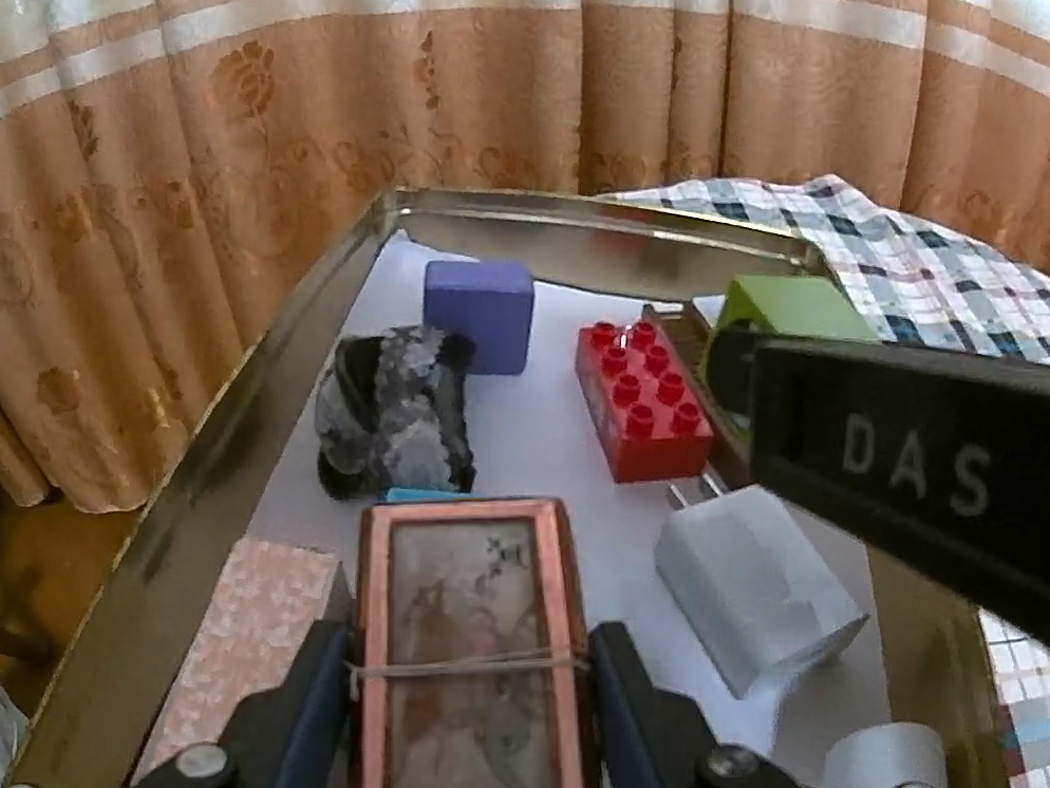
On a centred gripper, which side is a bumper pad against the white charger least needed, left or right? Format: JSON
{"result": "left"}
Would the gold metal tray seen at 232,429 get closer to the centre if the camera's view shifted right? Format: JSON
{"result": "no"}
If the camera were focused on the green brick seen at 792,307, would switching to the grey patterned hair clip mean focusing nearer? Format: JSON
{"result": "no"}
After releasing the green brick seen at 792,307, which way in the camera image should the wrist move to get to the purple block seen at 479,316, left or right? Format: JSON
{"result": "left"}
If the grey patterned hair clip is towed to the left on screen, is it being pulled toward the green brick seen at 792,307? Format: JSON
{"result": "no"}
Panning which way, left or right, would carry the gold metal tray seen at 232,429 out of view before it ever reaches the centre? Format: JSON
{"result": "right"}
